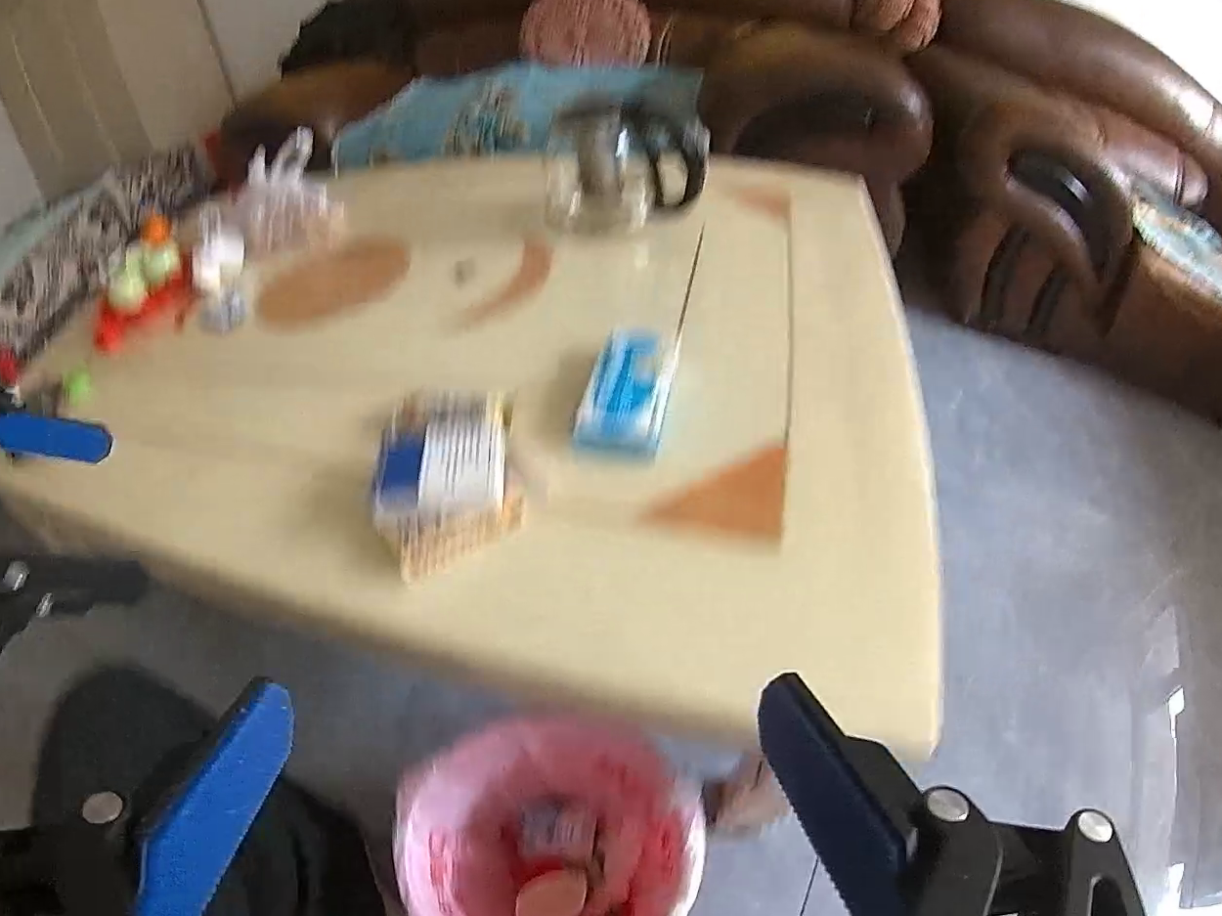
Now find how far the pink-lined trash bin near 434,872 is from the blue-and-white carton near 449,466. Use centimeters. 37.8 centimeters or so.
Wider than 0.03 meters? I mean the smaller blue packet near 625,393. yes
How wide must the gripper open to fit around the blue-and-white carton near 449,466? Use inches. My estimate is 3.7 inches.
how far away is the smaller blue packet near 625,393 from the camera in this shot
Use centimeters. Maybe 43.5 centimeters.
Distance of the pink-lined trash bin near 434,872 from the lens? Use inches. Approximately 19.1 inches.
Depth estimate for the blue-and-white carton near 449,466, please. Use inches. It's about 15.3 inches away.
